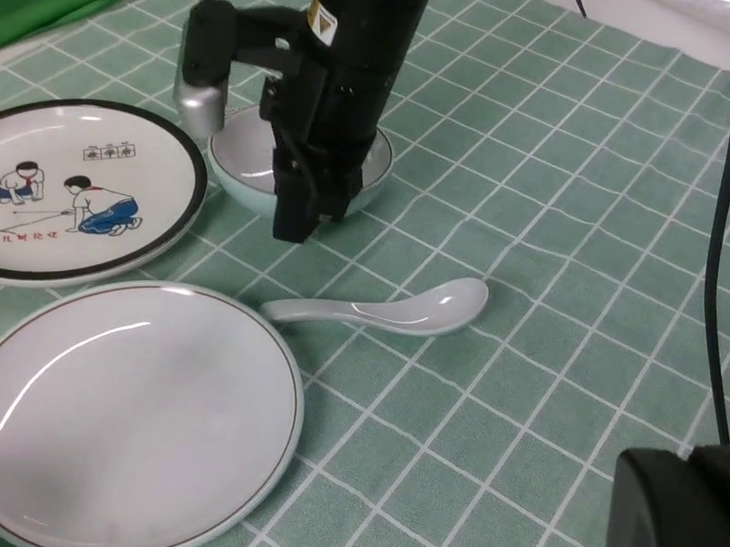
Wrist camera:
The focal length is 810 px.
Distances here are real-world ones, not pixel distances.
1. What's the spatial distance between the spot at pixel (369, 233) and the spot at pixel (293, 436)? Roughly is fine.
Close to 19 cm.
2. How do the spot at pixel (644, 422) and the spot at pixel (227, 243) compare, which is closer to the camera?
The spot at pixel (644, 422), I think.
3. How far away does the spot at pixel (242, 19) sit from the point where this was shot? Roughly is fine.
Looks like 44 cm.
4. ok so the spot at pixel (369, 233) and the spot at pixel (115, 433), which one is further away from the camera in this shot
The spot at pixel (369, 233) lies farther out.
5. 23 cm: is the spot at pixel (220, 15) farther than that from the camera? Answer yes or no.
yes
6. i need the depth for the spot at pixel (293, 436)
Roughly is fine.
Maybe 43 cm.
